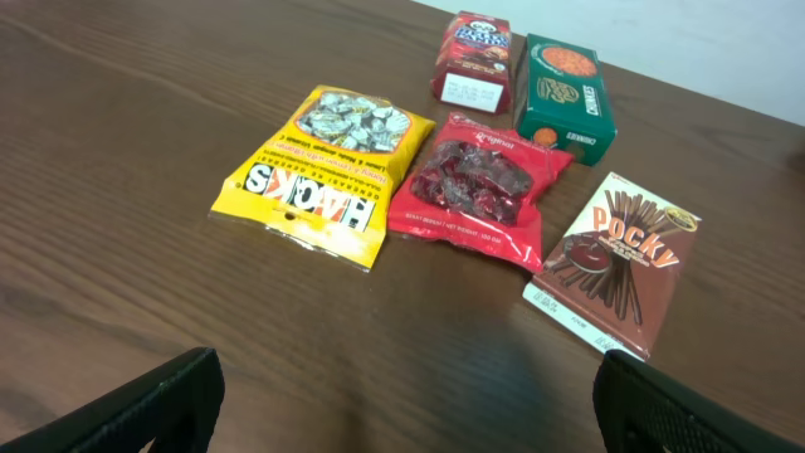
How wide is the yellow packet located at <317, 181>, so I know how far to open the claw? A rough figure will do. 4 inches
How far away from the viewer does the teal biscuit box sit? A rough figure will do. 14 inches
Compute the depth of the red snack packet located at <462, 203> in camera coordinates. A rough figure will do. 11 inches
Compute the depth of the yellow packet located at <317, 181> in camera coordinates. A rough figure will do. 11 inches
